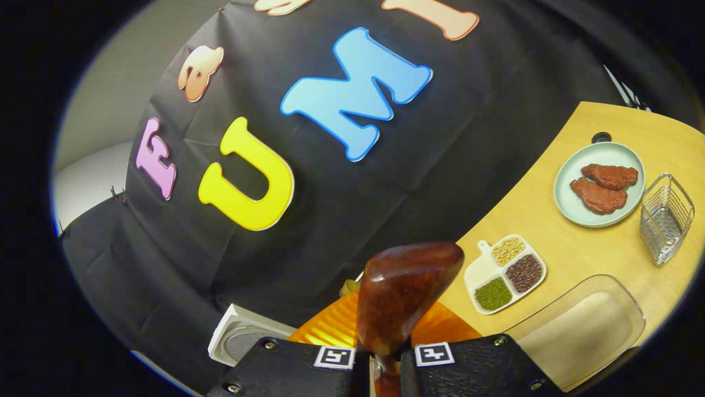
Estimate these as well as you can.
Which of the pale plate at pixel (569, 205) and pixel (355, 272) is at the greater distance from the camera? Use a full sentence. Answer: Checking the pale plate at pixel (569, 205) against pixel (355, 272), the farther from the camera turns out to be pixel (355, 272).
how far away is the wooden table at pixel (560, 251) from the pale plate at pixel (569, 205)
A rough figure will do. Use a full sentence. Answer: In the real scene, the pale plate at pixel (569, 205) and the wooden table at pixel (560, 251) are separated by 11 centimeters, point to point.
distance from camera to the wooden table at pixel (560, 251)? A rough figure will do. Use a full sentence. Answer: The estimated depth of the wooden table at pixel (560, 251) from the camera is 25 centimeters.
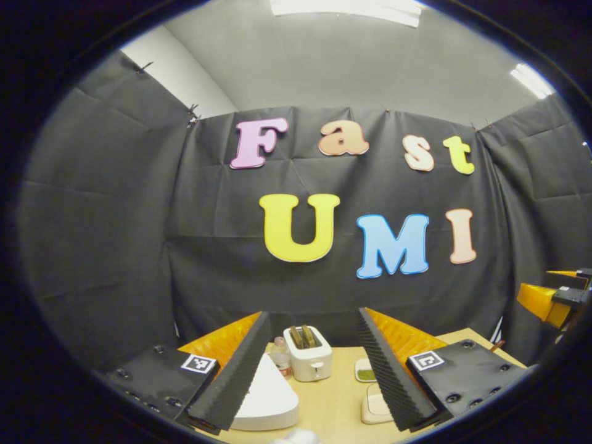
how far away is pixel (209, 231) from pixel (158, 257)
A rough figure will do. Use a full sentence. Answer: In the real scene, pixel (158, 257) and pixel (209, 231) are separated by 28 centimeters, point to point.
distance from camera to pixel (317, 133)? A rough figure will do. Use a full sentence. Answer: The estimated depth of pixel (317, 133) from the camera is 65 centimeters.
